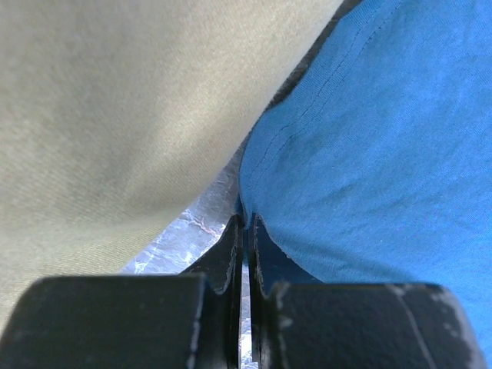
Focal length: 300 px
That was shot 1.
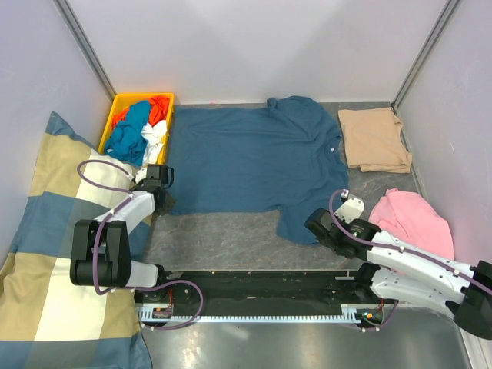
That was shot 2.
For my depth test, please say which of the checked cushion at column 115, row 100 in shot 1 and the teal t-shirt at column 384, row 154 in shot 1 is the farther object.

The teal t-shirt.

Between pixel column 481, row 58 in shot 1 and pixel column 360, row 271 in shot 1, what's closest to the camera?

Pixel column 481, row 58 in shot 1.

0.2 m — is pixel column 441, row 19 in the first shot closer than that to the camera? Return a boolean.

True

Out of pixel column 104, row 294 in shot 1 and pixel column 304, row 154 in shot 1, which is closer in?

Pixel column 104, row 294 in shot 1.

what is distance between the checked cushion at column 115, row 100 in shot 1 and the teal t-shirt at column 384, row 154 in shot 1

0.131 m.

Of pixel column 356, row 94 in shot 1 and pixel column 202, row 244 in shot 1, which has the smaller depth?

Pixel column 356, row 94 in shot 1.

